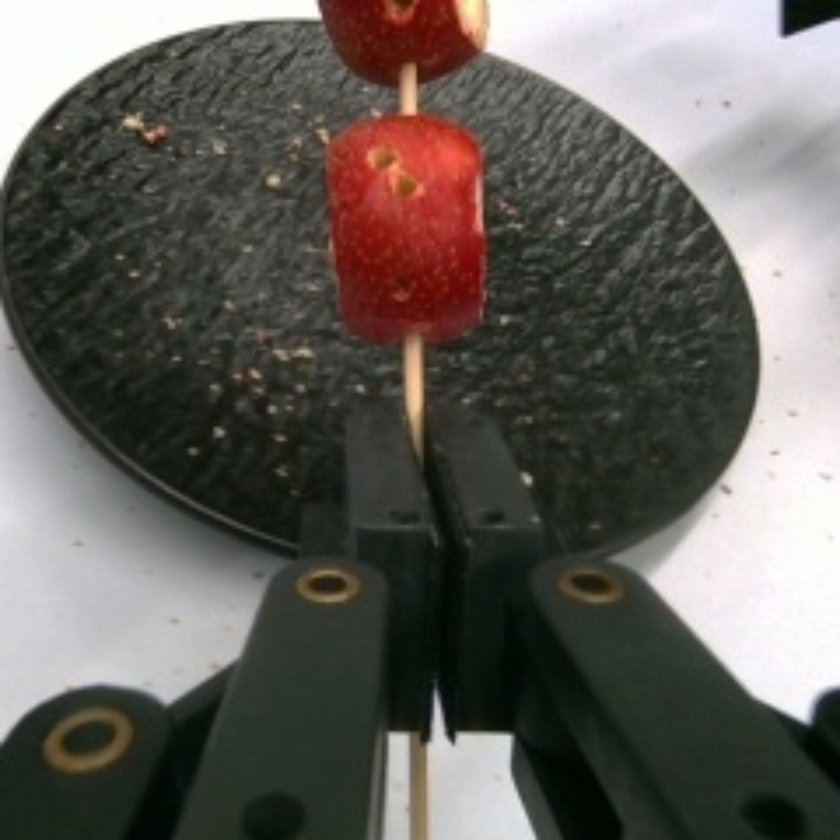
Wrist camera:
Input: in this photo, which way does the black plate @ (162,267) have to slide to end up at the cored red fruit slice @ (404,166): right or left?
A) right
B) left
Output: A)
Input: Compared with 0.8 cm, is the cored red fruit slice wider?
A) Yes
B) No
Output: A)
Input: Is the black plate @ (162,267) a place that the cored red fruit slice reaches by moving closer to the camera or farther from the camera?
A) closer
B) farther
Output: B)
